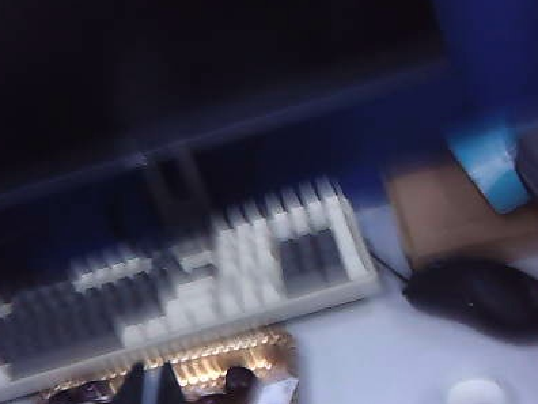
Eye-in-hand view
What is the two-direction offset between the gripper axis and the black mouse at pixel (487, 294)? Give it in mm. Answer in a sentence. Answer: The in-plane displacement from the gripper axis to the black mouse at pixel (487, 294) amounts to 216 mm right and 276 mm down.
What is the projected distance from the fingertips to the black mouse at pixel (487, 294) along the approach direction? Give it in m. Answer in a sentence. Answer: The remaining forward travel before the fingers are even with the black mouse at pixel (487, 294) is 0.280 m.
